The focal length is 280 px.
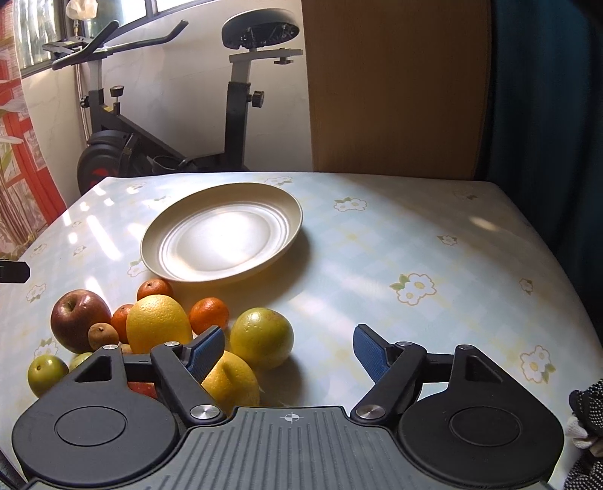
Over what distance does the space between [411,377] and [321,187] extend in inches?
15.01

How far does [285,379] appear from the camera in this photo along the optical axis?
20.3cm

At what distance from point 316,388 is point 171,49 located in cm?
126.1

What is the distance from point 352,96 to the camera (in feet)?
1.303

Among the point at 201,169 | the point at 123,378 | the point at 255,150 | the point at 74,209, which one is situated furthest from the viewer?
the point at 255,150

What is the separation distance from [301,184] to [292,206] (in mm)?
110

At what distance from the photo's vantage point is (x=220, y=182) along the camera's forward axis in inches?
18.72

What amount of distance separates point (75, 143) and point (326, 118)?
130.4 cm

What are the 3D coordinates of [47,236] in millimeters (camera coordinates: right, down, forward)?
(-498, -58, 423)

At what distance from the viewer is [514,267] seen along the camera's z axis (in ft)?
0.840

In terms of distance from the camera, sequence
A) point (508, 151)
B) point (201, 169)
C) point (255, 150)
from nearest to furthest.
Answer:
point (508, 151), point (201, 169), point (255, 150)

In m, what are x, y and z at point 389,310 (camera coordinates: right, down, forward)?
(0.091, 0.042, 0.240)

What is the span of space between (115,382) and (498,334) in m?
0.279

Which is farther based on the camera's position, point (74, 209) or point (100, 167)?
point (100, 167)

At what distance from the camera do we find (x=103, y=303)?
0.227 m

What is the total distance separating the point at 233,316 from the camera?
25.5 cm

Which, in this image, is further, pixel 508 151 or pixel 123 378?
pixel 508 151

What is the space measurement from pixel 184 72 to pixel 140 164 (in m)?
0.434

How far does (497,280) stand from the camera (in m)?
0.246

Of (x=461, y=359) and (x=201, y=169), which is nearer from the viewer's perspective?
(x=461, y=359)

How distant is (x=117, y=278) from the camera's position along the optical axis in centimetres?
30.8

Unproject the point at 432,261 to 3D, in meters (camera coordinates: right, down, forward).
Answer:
(0.156, -0.003, 0.279)

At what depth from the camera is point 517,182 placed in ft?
1.219
